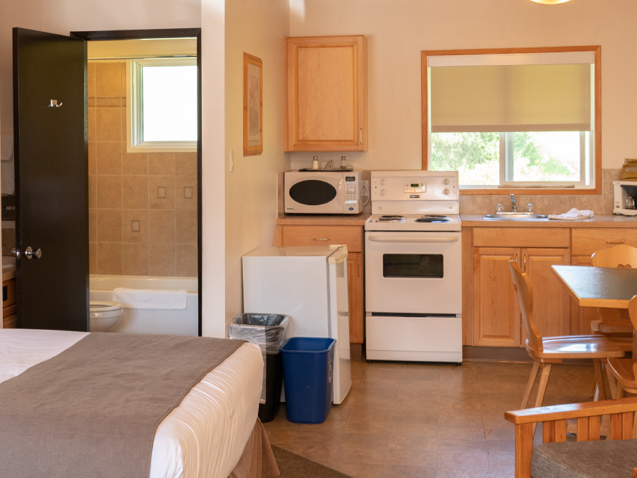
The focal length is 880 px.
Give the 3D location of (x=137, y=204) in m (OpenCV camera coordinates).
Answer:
(-1.34, -0.26, 6.40)

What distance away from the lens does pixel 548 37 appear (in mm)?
6043

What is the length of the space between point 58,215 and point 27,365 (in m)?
1.68

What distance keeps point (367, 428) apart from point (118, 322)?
7.07 ft

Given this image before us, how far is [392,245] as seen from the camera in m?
5.42

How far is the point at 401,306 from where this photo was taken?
5.47m

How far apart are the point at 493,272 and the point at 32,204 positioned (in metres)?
2.85

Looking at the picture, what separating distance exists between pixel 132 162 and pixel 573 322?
3178 mm

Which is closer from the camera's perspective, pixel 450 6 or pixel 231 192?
pixel 231 192

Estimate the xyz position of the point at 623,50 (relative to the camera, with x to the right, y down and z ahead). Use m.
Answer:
(1.96, -1.22, 5.99)

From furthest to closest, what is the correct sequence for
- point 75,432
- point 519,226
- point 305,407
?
point 519,226
point 305,407
point 75,432

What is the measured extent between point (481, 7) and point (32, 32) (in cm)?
317

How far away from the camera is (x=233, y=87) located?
4334mm

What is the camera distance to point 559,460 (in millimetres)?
2573

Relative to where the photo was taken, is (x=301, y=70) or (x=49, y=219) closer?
(x=49, y=219)

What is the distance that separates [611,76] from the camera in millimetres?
6015

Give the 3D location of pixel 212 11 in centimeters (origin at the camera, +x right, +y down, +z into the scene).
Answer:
(-50, -106, 409)

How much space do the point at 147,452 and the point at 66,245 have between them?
2551 millimetres

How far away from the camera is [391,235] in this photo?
17.7 feet

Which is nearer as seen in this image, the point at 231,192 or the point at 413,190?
the point at 231,192

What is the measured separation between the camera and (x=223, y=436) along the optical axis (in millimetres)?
2619

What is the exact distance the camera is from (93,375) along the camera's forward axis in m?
2.73

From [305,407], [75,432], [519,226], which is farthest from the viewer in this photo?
[519,226]
